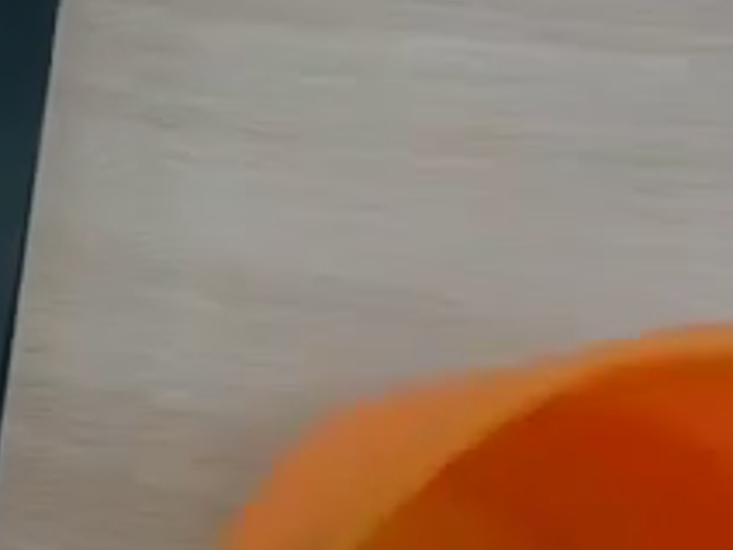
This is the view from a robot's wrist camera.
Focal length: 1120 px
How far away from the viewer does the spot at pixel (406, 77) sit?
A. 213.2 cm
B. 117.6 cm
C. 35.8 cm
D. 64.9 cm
C. 35.8 cm
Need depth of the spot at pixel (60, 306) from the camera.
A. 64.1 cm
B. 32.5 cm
B. 32.5 cm
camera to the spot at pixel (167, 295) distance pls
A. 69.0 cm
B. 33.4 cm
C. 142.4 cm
B. 33.4 cm
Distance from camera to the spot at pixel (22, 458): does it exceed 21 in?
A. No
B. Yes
A. No
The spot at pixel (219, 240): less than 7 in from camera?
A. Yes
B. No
B. No
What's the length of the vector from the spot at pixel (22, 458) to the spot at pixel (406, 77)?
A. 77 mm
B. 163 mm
B. 163 mm
